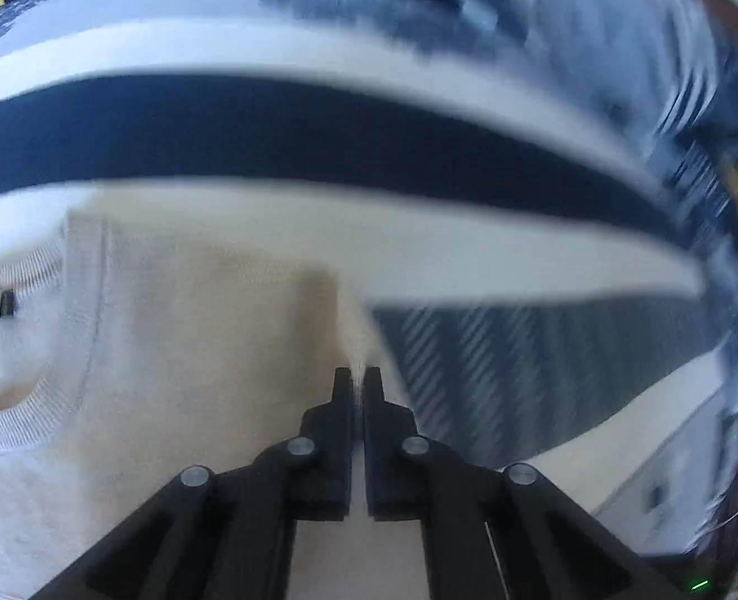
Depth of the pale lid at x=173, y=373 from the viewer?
not found
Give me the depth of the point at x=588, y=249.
roughly 10.6 inches
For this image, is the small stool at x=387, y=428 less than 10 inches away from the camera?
no small stool visible
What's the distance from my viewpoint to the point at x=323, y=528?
roughly 5.0 inches
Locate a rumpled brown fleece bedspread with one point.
not visible
